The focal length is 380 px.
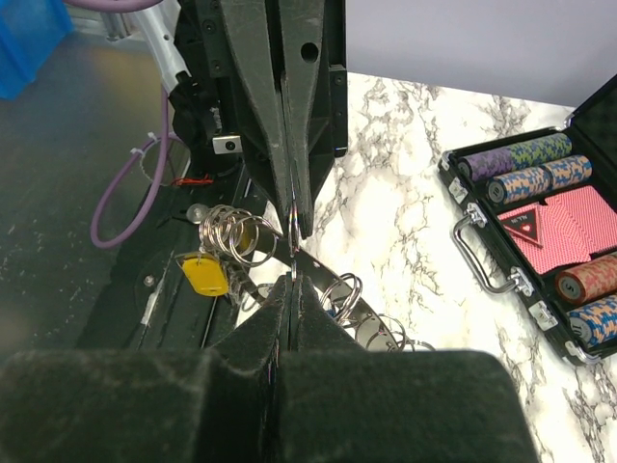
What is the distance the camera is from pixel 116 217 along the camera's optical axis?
46.9 cm

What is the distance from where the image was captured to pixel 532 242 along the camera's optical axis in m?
0.461

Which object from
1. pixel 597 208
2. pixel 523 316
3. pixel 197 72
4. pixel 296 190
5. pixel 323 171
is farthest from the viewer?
pixel 597 208

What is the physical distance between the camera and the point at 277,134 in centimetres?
16.2

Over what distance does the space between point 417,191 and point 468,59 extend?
0.289 m

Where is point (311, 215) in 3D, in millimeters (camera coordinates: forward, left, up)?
(163, 0, 8)

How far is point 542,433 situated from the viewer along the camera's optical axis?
37.4 cm

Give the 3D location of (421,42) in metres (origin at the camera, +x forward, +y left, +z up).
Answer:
(0.627, -0.185, 0.318)

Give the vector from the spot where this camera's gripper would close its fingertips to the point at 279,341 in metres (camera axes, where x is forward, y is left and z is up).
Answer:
(-0.064, 0.001, -0.005)

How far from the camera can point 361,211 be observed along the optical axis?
1.644 feet

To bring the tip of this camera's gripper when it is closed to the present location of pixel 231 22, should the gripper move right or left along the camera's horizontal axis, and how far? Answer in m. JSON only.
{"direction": "left", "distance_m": 0.029}

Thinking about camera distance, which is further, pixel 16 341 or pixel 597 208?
pixel 597 208

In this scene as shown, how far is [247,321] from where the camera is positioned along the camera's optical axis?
3.87 inches

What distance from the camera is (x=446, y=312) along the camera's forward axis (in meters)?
0.435

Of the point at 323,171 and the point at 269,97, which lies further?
the point at 323,171

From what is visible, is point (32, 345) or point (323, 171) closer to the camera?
point (323, 171)

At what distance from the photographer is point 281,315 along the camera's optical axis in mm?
102

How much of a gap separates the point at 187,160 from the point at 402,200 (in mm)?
301

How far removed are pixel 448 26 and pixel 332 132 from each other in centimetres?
52.1

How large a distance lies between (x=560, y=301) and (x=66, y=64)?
0.797m

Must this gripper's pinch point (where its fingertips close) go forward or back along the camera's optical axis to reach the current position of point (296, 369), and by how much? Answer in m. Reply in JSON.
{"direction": "back", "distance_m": 0.115}

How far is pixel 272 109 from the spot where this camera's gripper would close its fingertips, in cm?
7.6

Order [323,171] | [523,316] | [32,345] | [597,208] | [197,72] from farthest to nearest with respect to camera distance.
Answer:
[597,208] → [523,316] → [32,345] → [197,72] → [323,171]

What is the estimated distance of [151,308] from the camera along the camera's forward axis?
413mm

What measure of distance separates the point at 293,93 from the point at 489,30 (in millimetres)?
581

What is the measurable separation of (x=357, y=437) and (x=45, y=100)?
0.708m

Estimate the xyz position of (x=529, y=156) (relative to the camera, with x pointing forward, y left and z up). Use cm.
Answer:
(51.5, -30.0, 10.5)
